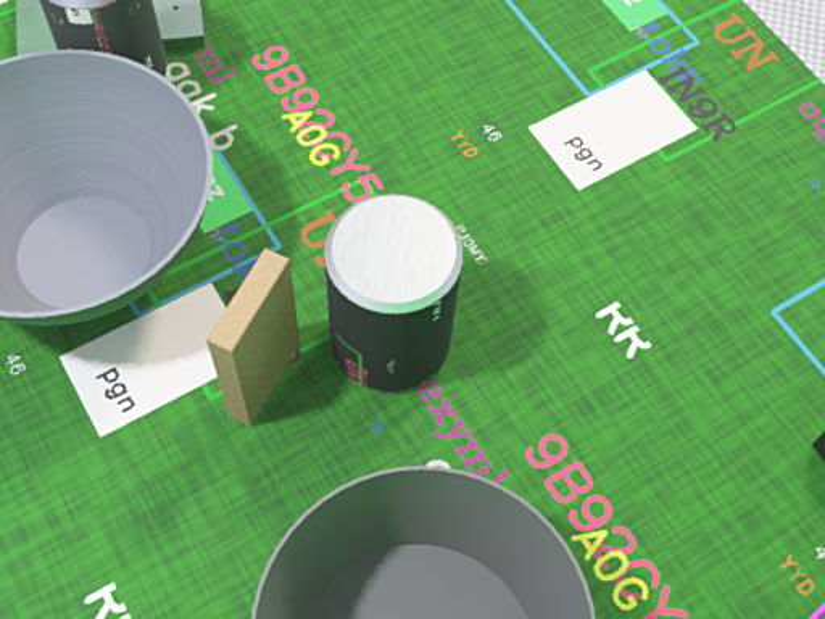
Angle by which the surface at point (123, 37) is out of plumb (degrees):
0°
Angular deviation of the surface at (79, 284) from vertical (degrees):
90°
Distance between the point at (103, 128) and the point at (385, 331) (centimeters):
24 cm
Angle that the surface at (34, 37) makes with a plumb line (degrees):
90°
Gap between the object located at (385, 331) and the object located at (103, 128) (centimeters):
7 cm
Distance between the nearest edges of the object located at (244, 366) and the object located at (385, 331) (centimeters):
2 cm
